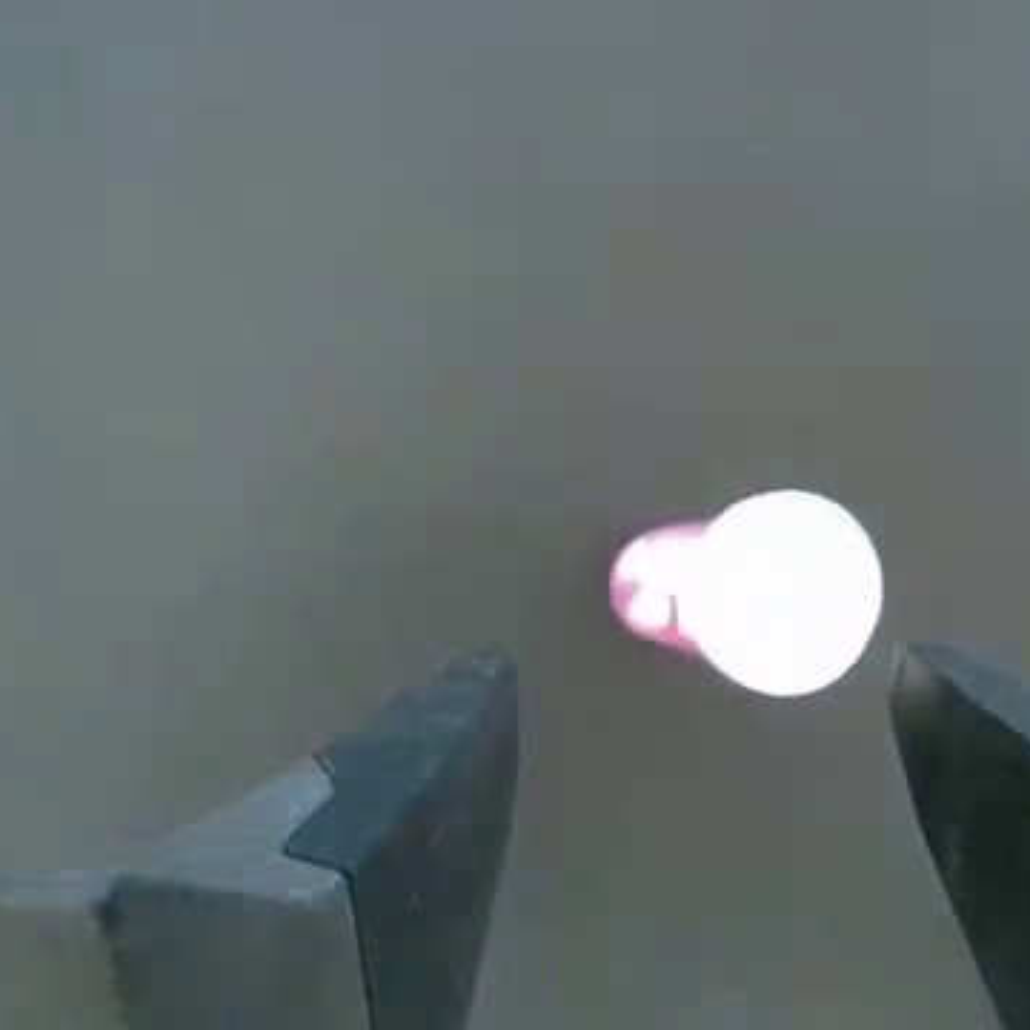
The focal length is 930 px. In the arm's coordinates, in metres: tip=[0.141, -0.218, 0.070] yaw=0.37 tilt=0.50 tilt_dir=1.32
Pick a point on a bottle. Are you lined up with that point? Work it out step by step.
Bottle: pixel (751, 596)
Where the gripper would land: (563, 643)
Offset right in the picture ≈ 0.010 m
Offset up in the picture ≈ 0.010 m
Picture right, in the arm's axes = (cos(yaw), sin(yaw)) = (cos(0.37), sin(0.37)) = (0.932, 0.362)
Picture up, in the arm's axes = (-sin(yaw), cos(yaw)) = (-0.362, 0.932)
Move = offset right * picture right + offset up * picture up = 0.010 * (0.932, 0.362) + 0.010 * (-0.362, 0.932) = (0.006, 0.013) m
Target = tip + move = (0.141, -0.218) + (0.006, 0.013) = (0.147, -0.205) m
Length of the move = sqrt(0.006^2 + 0.013^2) = 0.014 m
Lined up (within 0.02 m)? 0.014 < 0.02, so yes
